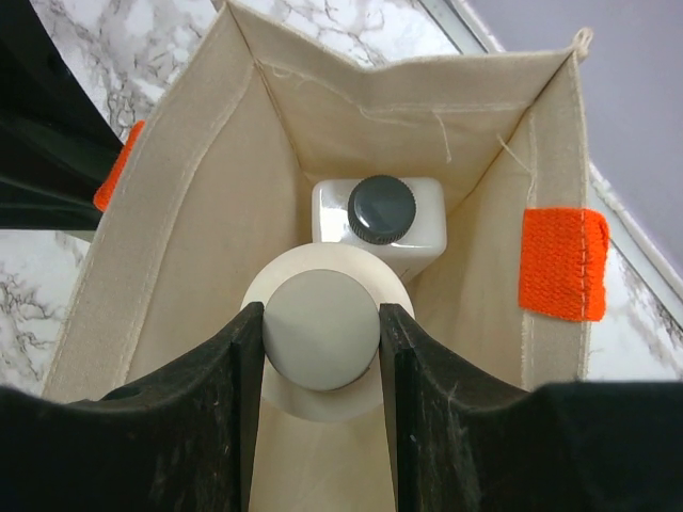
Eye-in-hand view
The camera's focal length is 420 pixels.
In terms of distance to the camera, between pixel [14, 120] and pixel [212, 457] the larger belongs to pixel [14, 120].
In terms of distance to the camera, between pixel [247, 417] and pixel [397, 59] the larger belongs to pixel [397, 59].
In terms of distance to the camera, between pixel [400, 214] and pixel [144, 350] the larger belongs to pixel [400, 214].
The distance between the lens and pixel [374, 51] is 43 centimeters.
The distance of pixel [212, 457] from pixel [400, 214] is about 16 centimeters.
